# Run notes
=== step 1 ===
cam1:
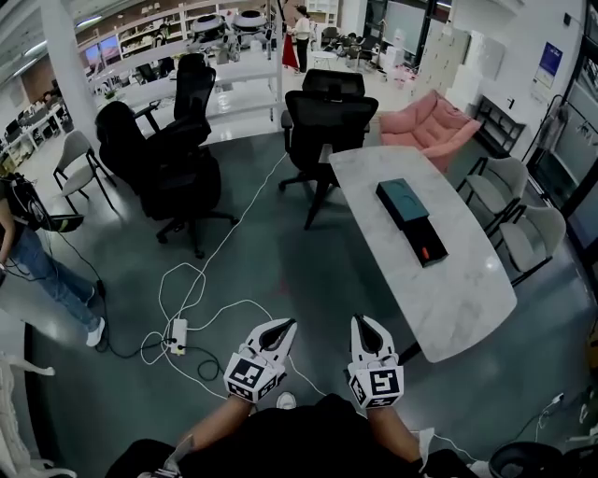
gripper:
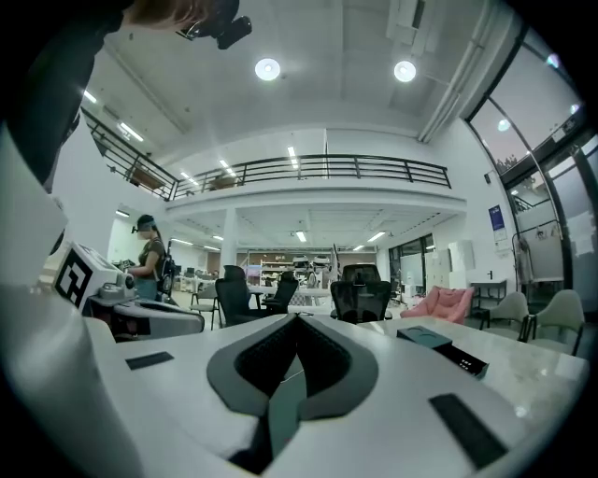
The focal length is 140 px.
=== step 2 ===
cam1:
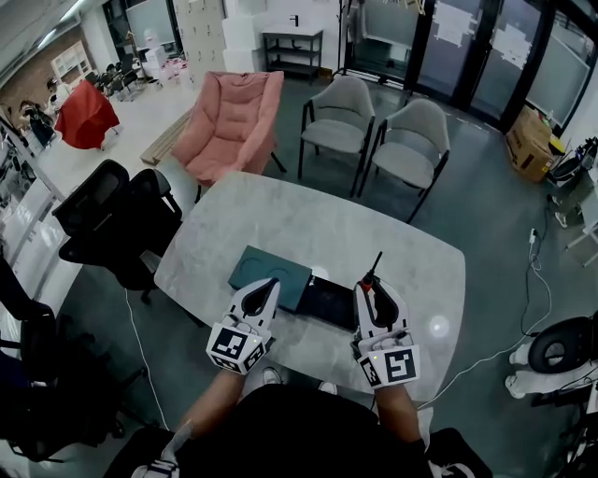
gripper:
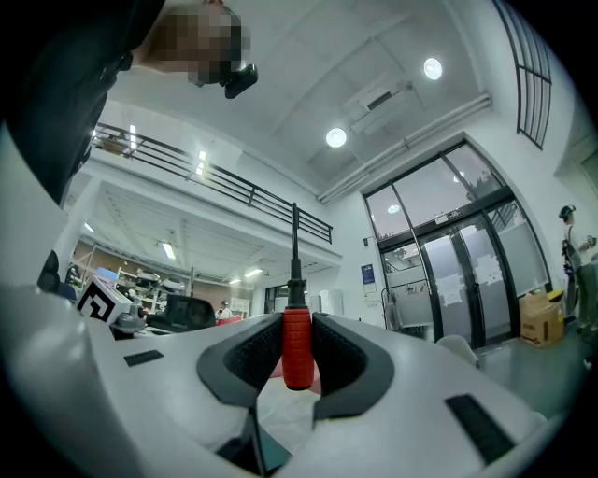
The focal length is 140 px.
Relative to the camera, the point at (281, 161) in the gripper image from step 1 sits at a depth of 3.1 metres.
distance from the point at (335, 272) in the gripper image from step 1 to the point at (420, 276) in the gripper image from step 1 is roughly 4.0 metres
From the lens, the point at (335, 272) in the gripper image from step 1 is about 2.3 metres away.
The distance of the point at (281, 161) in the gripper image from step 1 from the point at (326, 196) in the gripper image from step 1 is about 1.5 metres.
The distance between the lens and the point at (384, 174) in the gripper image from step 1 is 2.7 metres.
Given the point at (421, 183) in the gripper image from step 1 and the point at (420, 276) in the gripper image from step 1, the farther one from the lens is the point at (420, 276) in the gripper image from step 1.
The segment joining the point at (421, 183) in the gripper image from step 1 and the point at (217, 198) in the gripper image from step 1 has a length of 4.5 metres.
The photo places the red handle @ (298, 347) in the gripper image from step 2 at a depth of 0.1 metres.
